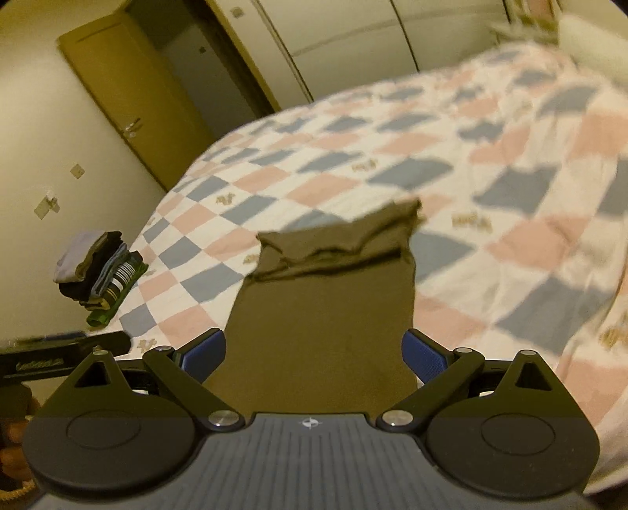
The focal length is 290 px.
A string stretched from the wooden door @ (129, 98) to the point at (233, 40) would measure 3 ft.
Along the camera's viewing axis, the point at (159, 228) is 3 ft out.
In this image, the depth of the point at (176, 52) is roughly 9 ft.
From where the picture was taken, the point at (124, 97) is about 5 ft away.
The distance from the camera to the wooden door @ (129, 98) is 5 ft.
